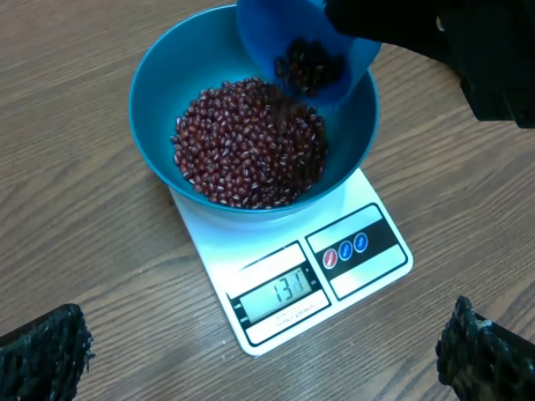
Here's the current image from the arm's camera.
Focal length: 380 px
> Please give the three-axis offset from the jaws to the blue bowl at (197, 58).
left 0.059 m; up 0.038 m; forward 0.242 m
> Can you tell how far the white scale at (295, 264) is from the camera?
0.290 m
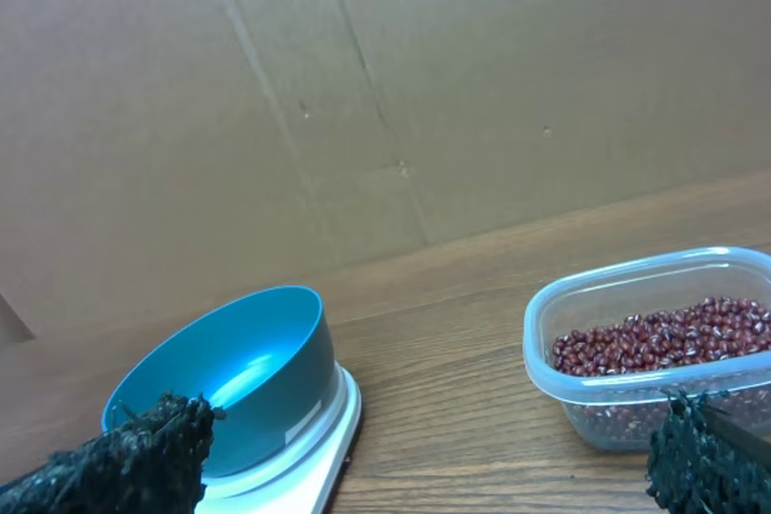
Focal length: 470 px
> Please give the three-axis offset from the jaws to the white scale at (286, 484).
left 0.105 m; down 0.201 m; forward 0.148 m
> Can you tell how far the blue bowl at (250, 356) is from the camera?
0.420 m
